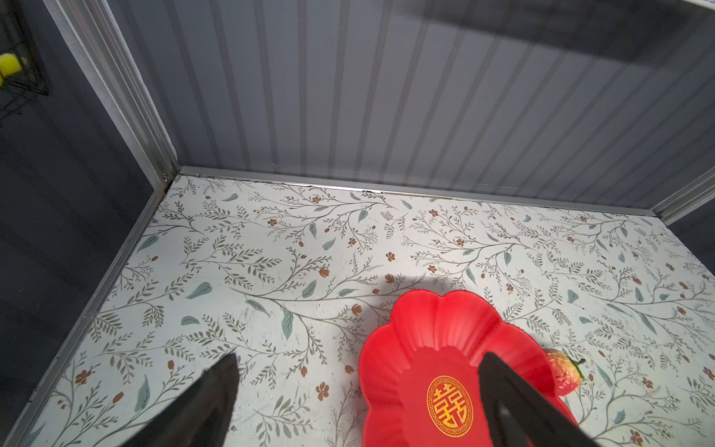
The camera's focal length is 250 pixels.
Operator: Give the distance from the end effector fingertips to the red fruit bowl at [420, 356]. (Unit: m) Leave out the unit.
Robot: 0.288
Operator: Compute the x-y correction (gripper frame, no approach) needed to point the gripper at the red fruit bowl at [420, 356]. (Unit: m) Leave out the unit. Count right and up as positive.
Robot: 0.089, -0.217
